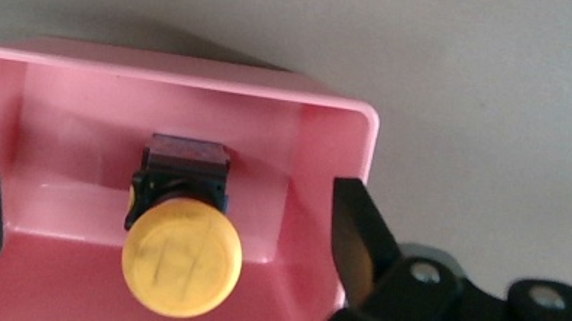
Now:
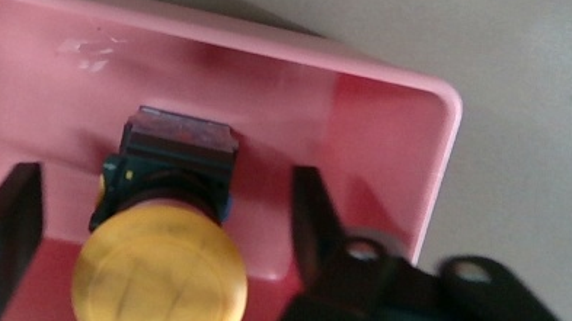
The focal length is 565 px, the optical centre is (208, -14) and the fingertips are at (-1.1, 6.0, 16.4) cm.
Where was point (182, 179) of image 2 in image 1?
[191, 184]
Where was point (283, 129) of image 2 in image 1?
[261, 144]
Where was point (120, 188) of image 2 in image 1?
[145, 194]
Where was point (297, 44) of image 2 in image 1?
[267, 81]
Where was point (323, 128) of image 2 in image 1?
[292, 141]
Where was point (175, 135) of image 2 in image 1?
[182, 154]
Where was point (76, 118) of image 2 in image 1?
[105, 146]
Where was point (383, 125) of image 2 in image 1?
[333, 137]
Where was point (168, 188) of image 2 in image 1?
[181, 191]
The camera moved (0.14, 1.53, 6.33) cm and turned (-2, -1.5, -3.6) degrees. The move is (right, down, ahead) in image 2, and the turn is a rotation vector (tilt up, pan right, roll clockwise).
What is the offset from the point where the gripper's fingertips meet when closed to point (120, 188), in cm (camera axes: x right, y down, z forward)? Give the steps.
Match in image 1: (145, 194)
Lens distortion: small
Corrected for the turn = (145, 194) rotated by (2, 1.5, 3.6) degrees = (148, 168)
Parallax in x = 148 - 120 = 28 px
Pixels from centre = 148 - 208 = -60 px
Depth = (focal length × move right - pixels from centre × move ahead) / parallax = (565 × 0.14 - (-60) × 6.33) / 28 = (79.1 - (-379.8)) / 28 = 458.9 / 28 = 16.4 cm
Right of the camera = (x - centre x) × depth / focal length = (120 - 208) × 16.4 / 565 = -2.6 cm
Down from the camera = (y - centre y) × depth / focal length = (188 - (-14)) × 16.4 / 565 = 5.9 cm
From the fingertips = (right, down, depth) - fingertips = (-2.6, 5.9, 16.4) - (-1.1, 6.0, 16.4) = (-1.5, -0.1, 0.0) cm
If I closed now, would that point be between the fingertips? yes
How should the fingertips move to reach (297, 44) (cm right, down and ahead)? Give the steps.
Match in image 1: (267, 81)
Lens distortion: small
Corrected for the turn = (267, 81) rotated by (2, 1.5, 3.6) degrees = (276, 65)
Parallax in x = 276 - 297 = -21 px
Pixels from centre = 276 - 208 = 68 px
Depth = (focal length × move right - pixels from centre × move ahead) / parallax = (565 × 0.14 - 68 × 6.33) / (-21) = (79.1 - 430.44) / (-21) = -351.34 / (-21) = 16.7 cm
Right of the camera = (x - centre x) × depth / focal length = (297 - 208) × 16.7 / 565 = 2.6 cm
Down from the camera = (y - centre y) × depth / focal length = (44 - (-14)) × 16.7 / 565 = 1.7 cm
From the fingertips = (right, down, depth) - fingertips = (2.6, 1.7, 16.7) - (-1.1, 6.0, 16.4) = (3.7, -4.3, 0.3) cm
If I closed now, would that point be between the fingertips? no
